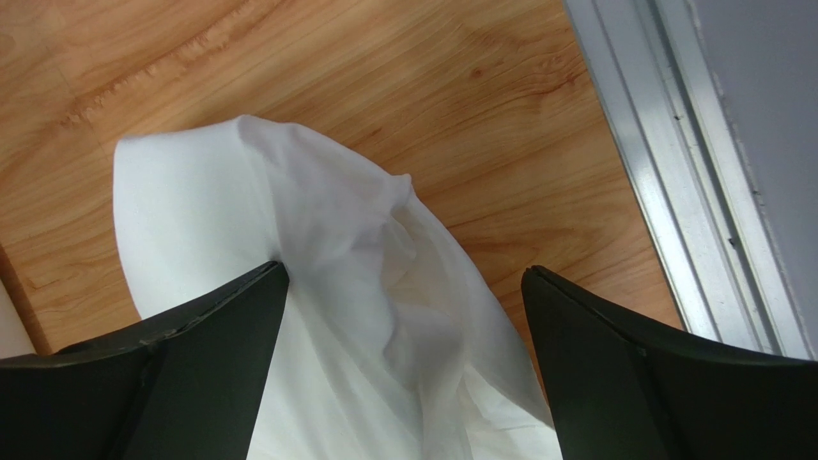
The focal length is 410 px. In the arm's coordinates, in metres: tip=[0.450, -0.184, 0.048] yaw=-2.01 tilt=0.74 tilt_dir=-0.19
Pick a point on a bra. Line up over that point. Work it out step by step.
Bra: pixel (287, 230)
Spot straight below the gripper: (405, 271)
Error right in the image ≈ -0.038 m
Error up in the image ≈ 0.017 m
Image right, in the arm's axes = (cos(yaw), sin(yaw)) = (cos(-2.01), sin(-2.01)) = (-0.425, -0.905)
Image up, in the arm's axes = (-sin(yaw), cos(yaw)) = (0.905, -0.425)
Move = error right · image right + error up · image up = -0.038 · (-0.425, -0.905) + 0.017 · (0.905, -0.425) = (0.032, 0.027) m
Target = tip + move = (0.450, -0.184) + (0.032, 0.027) = (0.482, -0.157) m
Length of the move = √(0.032² + 0.027²) = 0.042 m
Lined up before the move (within 0.02 m)? 0.042 ≥ 0.02, so no
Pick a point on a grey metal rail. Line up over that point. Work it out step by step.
Grey metal rail: pixel (672, 143)
Spot straight below the gripper: (405, 271)
Error right in the image ≈ 0.093 m
Error up in the image ≈ 0.047 m
Image right, in the arm's axes = (cos(yaw), sin(yaw)) = (cos(-2.01), sin(-2.01)) = (-0.425, -0.905)
Image up, in the arm's axes = (-sin(yaw), cos(yaw)) = (0.905, -0.425)
Move = error right · image right + error up · image up = 0.093 · (-0.425, -0.905) + 0.047 · (0.905, -0.425) = (0.003, -0.104) m
Target = tip + move = (0.450, -0.184) + (0.003, -0.104) = (0.453, -0.288) m
Length of the move = √(0.003² + (-0.104)²) = 0.104 m
Lined up before the move (within 0.02 m)? 0.104 ≥ 0.02, so no
